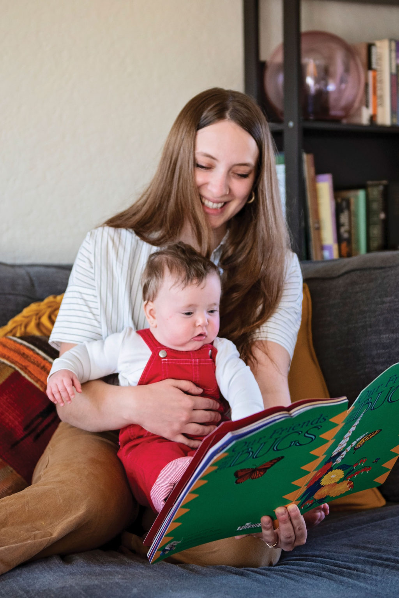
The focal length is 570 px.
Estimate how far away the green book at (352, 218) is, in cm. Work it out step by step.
Endpoints: (350, 189), (353, 256)
True span ≈ 26.1 cm
Span in pixels = √((353 − 350)² + (256 − 189)²) = 67 px
Distance = focal length × true span ÷ span in pixels = 570 × 26.1 ÷ 67 = 222.0 cm
